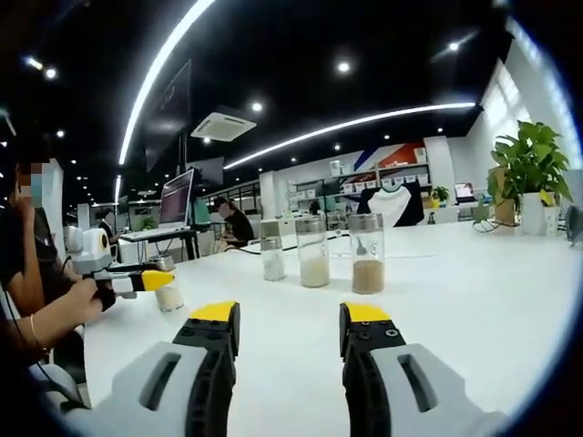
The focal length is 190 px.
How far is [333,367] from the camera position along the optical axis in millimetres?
127

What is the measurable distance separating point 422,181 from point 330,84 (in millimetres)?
3147

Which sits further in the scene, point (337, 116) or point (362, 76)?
point (337, 116)

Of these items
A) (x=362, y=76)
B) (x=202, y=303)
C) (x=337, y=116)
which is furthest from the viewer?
(x=337, y=116)

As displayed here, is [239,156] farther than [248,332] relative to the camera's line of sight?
Yes

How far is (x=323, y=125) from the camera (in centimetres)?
404.9

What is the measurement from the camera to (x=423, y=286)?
0.238 meters

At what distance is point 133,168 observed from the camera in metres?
3.879

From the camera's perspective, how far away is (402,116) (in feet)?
11.549

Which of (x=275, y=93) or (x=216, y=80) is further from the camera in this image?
(x=275, y=93)

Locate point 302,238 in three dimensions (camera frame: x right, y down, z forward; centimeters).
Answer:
(2.4, 3.4, 32.7)

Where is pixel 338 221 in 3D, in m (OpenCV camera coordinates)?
(1.298, 0.095, 4.942)

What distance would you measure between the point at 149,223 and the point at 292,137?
351.5 cm

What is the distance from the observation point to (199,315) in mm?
85

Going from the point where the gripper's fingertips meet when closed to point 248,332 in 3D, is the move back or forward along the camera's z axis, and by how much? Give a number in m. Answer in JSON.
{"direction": "forward", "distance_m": 0.070}

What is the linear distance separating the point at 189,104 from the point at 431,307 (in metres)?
0.864

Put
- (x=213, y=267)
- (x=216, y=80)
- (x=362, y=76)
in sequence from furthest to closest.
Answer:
(x=362, y=76) → (x=216, y=80) → (x=213, y=267)

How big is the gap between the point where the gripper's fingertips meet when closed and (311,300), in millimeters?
166

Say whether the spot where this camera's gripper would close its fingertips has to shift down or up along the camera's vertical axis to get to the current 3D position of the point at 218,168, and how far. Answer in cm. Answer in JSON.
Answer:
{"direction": "up", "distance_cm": 59.7}

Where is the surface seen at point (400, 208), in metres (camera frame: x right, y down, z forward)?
(0.655, -0.059, 0.995)

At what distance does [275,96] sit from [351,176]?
3.211 meters

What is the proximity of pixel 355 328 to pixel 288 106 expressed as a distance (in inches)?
148.21

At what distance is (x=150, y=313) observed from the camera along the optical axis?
0.732ft

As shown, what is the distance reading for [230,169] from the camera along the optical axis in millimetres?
5624

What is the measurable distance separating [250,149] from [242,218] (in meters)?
3.260

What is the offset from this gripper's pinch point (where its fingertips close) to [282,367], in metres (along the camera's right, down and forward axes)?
(-0.017, 0.080, 0.007)

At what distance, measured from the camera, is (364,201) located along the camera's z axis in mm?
1234
